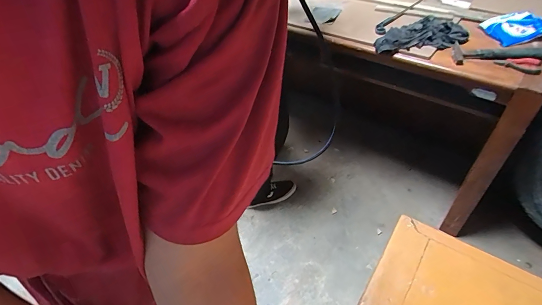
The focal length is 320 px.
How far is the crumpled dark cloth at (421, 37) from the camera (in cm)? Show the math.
Edge pixels: (373, 43), (469, 35)
Actual size: about 31.4 cm
Size in pixels = sqrt((469 - 373)^2 + (43 - 35)^2) = 96 px
Distance from the camera = focal length * actual size / size in pixels = 320 * 31.4 / 96 = 104.7 cm
